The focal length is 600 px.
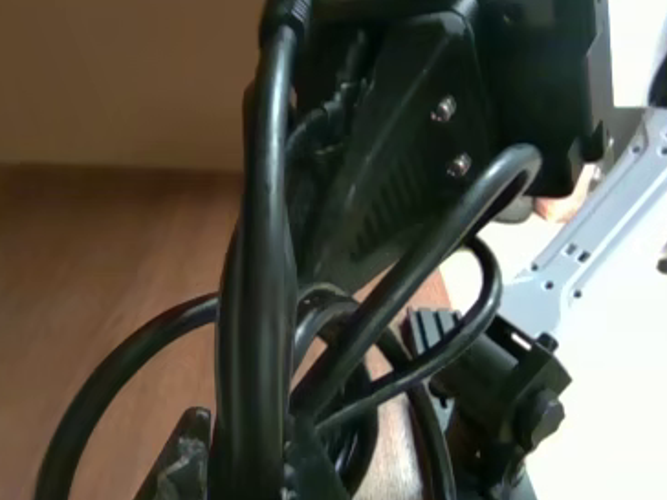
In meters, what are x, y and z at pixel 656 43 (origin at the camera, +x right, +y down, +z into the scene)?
(0.229, -0.149, 0.452)

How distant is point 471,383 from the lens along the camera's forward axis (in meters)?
0.437

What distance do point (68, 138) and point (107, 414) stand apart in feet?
1.857

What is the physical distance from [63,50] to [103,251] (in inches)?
13.30

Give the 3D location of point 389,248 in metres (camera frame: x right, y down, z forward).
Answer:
(0.015, -0.001, 0.172)

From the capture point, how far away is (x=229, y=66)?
880mm

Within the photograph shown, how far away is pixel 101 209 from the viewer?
2.776 feet

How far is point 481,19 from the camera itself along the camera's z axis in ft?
0.549

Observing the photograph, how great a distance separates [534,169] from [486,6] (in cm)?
4.6

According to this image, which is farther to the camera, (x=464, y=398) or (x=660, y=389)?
(x=660, y=389)

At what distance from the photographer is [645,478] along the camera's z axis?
5.329 feet

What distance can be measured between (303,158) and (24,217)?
2.590ft

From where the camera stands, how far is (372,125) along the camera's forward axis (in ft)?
0.510

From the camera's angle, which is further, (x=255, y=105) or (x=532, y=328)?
(x=532, y=328)

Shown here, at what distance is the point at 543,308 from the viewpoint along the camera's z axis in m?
0.430

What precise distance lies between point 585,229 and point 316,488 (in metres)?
0.410

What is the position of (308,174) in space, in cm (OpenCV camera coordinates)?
(-0.7, -2.0, 15.9)

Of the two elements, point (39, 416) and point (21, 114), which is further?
point (21, 114)

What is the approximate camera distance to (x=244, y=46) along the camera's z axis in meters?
0.861

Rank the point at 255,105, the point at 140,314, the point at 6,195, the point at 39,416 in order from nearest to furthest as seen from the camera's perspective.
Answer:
the point at 255,105 < the point at 39,416 < the point at 140,314 < the point at 6,195

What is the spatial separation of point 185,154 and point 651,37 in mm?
694

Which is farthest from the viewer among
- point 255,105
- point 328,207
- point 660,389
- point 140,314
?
point 660,389

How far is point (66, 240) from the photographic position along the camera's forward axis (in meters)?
0.772
